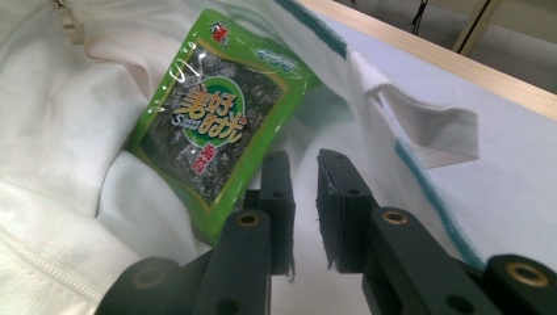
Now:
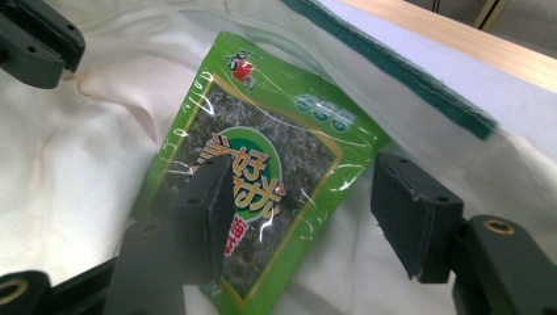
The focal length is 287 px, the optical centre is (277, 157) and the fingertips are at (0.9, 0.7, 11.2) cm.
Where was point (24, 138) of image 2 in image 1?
[40, 84]
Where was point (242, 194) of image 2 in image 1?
[214, 127]
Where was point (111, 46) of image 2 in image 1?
[117, 20]
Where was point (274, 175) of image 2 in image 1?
[239, 110]
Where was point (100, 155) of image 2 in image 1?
[102, 100]
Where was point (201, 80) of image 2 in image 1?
[187, 46]
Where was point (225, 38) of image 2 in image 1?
[208, 13]
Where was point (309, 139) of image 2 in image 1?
[265, 81]
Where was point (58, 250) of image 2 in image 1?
[64, 165]
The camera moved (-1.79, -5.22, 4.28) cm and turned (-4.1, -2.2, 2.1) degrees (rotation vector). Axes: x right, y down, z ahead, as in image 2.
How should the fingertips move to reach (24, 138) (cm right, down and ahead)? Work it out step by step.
Match in image 1: (40, 84)
Lens distortion: small
Corrected for the turn = (40, 84) rotated by (4.1, 2.2, -2.1) degrees = (51, 73)
Parallax in y = 73 - 138 = -65 px
Pixels from centre = 73 - 157 = -84 px
Depth = (focal length × move down - pixels from centre × move ahead) / parallax = (287 × (-5.22) - (-84) × 4.28) / (-65) = (-1498.14 - (-359.52)) / (-65) = -1138.62 / (-65) = 17.5 cm
Right of the camera ≈ -15.7 cm
Down from the camera ≈ -1.1 cm
Offset = (right, down, depth) - fingertips = (-15.7, -1.1, 17.5) - (0.9, 0.7, 11.2) = (-16.6, -1.8, 6.3) cm
Between the fingers? no
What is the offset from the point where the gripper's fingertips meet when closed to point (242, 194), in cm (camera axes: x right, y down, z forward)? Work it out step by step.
Match in image 1: (214, 127)
Lens distortion: small
Corrected for the turn = (214, 127) rotated by (4.1, 2.2, -2.1) degrees = (223, 109)
Parallax in y = 109 - 194 = -85 px
Pixels from centre = 109 - 157 = -48 px
Depth = (focal length × move down - pixels from centre × move ahead) / parallax = (287 × (-5.22) - (-48) × 4.28) / (-85) = (-1498.14 - (-205.44)) / (-85) = -1292.7 / (-85) = 15.2 cm
Right of the camera = (x - centre x) × depth / focal length = (242 - 277) × 15.2 / 287 = -1.9 cm
Down from the camera = (y - centre y) × depth / focal length = (194 - 157) × 15.2 / 287 = 2.0 cm
Offset = (right, down, depth) - fingertips = (-1.9, 2.0, 15.2) - (0.9, 0.7, 11.2) = (-2.8, 1.3, 4.0) cm
Between the fingers? no
